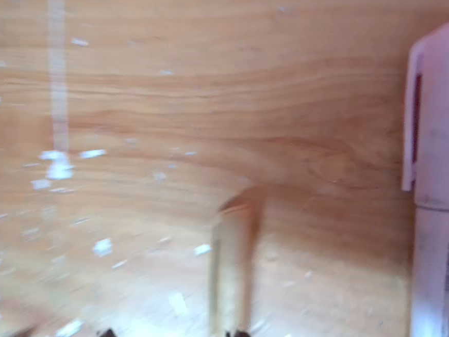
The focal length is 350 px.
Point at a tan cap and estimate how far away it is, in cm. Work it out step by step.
Pixel: (231, 277)
Opposite edges: (209, 272), (255, 278)
Size in the image = √((255 − 209)² + (278 − 272)²) = 46 px
True size ≈ 2.0 cm
Distance from the camera = focal length × true size ÷ size in the image = 350 × 2.0 ÷ 46 = 15.2 cm
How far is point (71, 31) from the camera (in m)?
0.18
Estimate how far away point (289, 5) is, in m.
0.14
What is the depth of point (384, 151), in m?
0.13
